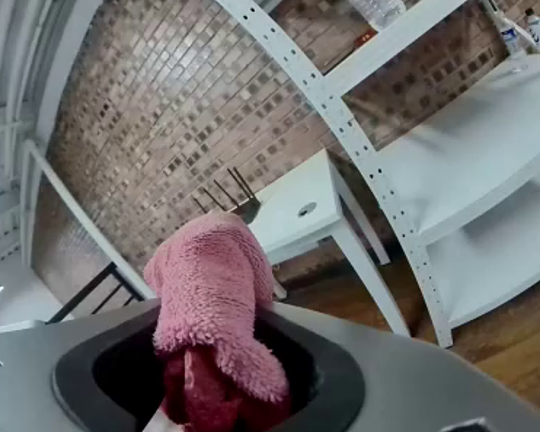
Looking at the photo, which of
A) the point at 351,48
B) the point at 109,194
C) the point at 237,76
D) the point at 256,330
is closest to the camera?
the point at 256,330

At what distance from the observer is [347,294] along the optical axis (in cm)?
133.6

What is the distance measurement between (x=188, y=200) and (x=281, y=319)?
1.475 metres

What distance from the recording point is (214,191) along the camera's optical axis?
1.361 m

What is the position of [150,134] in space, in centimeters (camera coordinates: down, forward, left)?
(-53.3, 122.6, 77.1)

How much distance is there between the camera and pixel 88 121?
1.252 meters

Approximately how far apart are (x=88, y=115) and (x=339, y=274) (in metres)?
2.230

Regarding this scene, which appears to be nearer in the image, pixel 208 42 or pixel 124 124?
pixel 208 42

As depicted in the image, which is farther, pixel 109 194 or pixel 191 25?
pixel 109 194

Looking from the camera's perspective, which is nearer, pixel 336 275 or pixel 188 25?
pixel 188 25

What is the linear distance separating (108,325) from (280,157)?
1.164 metres

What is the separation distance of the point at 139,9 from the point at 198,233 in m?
1.551

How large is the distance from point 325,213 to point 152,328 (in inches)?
23.21

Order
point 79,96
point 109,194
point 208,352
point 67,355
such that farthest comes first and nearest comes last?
point 109,194 → point 79,96 → point 208,352 → point 67,355

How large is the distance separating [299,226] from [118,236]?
2026 mm

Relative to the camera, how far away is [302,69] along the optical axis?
1.298ft

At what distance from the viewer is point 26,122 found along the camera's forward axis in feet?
4.068

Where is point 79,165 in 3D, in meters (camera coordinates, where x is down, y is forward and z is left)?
(-0.443, 1.518, 1.766)

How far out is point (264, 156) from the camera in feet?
3.867

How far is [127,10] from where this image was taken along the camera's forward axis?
31.05 inches

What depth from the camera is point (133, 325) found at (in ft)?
0.228

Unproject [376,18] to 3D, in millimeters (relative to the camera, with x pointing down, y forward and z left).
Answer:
(-494, 438, -313)

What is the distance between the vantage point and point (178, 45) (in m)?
0.904
